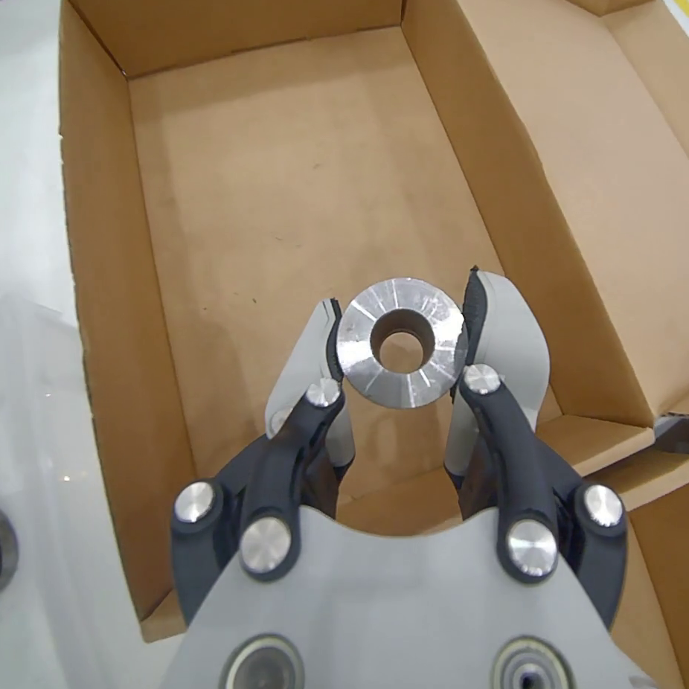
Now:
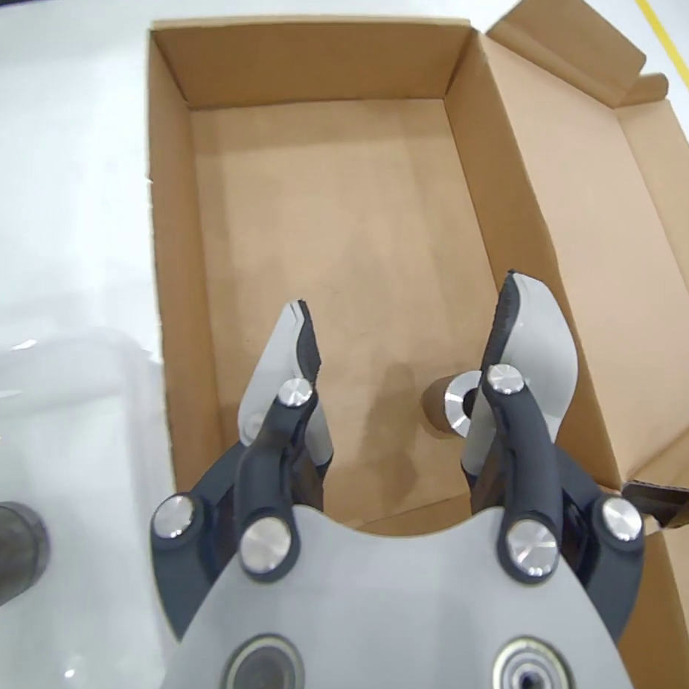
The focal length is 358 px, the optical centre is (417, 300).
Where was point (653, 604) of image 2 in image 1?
out of view
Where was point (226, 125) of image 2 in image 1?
[166, 88]
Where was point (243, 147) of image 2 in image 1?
[185, 108]
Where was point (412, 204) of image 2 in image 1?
[376, 142]
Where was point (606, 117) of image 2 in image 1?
[591, 24]
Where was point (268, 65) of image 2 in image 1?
[195, 11]
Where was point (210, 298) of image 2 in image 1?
[160, 269]
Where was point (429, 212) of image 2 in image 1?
[396, 148]
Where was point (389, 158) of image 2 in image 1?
[345, 97]
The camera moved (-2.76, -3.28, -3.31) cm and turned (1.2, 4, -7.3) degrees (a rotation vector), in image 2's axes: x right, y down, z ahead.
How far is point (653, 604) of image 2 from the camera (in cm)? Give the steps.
In image 1: out of view, so can't triangulate
Depth ~ 19.3 cm
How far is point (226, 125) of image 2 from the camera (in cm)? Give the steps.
In image 1: (166, 88)
Lens distortion: too large to triangulate
Depth ~ 26.1 cm
